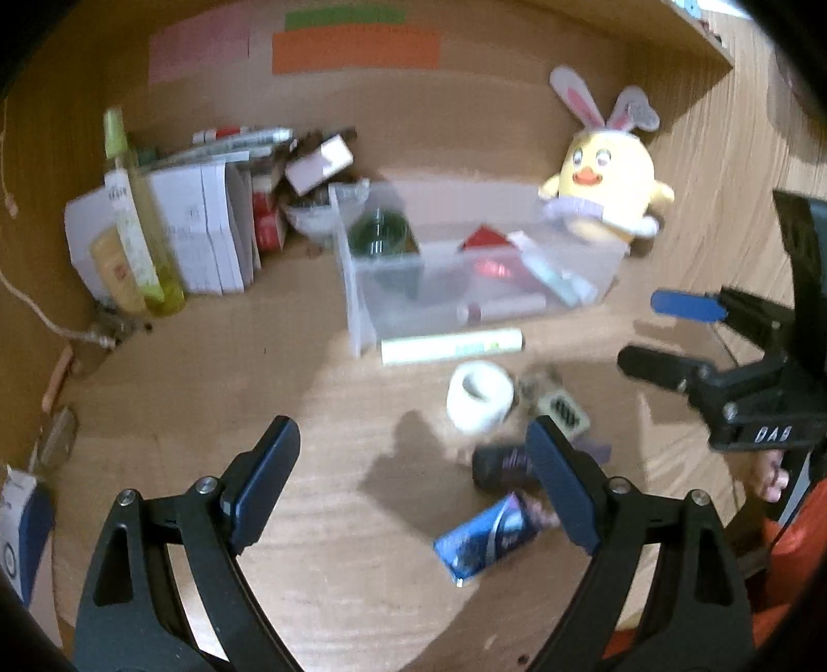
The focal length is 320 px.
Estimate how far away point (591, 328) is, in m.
0.266
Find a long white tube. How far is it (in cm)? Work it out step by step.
Pixel: (450, 347)
Opposite edges: (380, 354), (524, 340)
Size in pixels = √((524 - 380)² + (354 - 340)²) = 145 px
Actual size ≈ 10.9 cm
Depth = focal length × actual size / size in pixels = 320 × 10.9 / 145 = 24.1 cm
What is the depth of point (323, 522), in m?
0.143
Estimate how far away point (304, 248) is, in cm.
34.8
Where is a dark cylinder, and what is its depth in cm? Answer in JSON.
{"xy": [502, 466], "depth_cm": 14.0}
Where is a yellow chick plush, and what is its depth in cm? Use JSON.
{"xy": [605, 181], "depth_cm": 31.6}
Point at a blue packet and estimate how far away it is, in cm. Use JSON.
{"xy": [486, 540], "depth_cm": 12.7}
